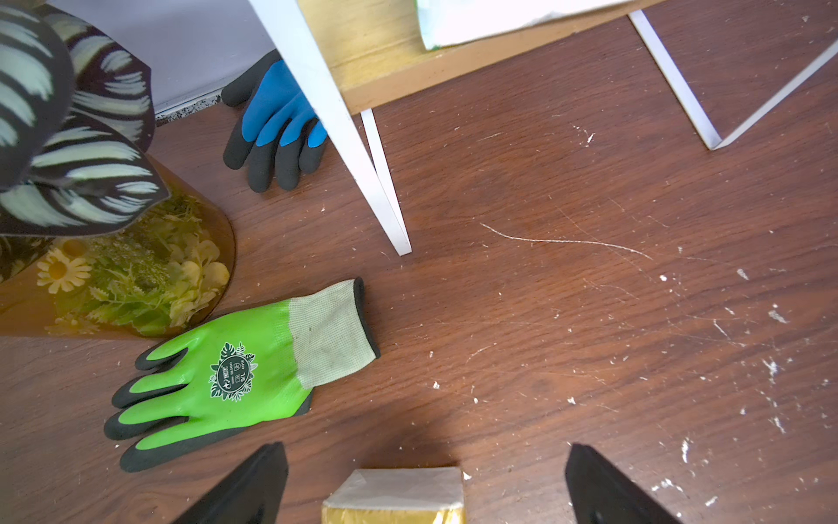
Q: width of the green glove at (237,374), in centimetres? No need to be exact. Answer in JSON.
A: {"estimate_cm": 9}
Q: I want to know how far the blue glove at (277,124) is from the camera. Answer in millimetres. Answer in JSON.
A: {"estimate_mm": 282}
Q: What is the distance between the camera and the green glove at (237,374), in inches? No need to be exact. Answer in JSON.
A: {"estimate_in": 10}
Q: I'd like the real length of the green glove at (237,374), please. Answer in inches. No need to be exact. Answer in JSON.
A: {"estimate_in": 9}
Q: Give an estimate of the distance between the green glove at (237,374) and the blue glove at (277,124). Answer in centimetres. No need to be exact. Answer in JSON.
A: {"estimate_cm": 22}
